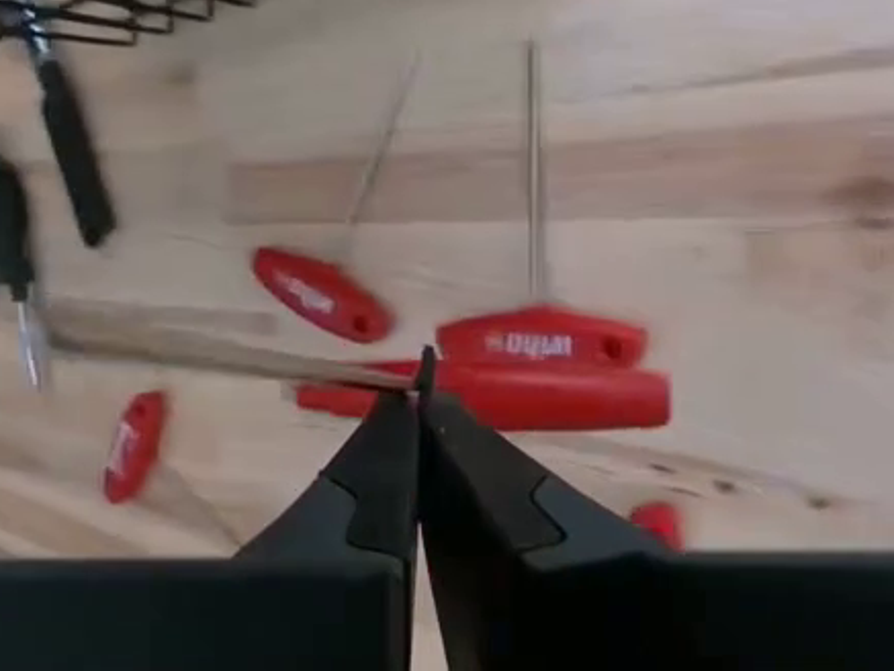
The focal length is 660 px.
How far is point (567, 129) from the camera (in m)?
0.244
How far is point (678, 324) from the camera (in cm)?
22.9
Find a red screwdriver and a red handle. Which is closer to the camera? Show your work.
Red screwdriver: pixel (543, 332), depth ≈ 24.5 cm
Red handle: pixel (307, 283), depth ≈ 29.8 cm
Comparison: 24.5 < 29.8
Closer: red screwdriver
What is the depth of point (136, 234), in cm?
37.9
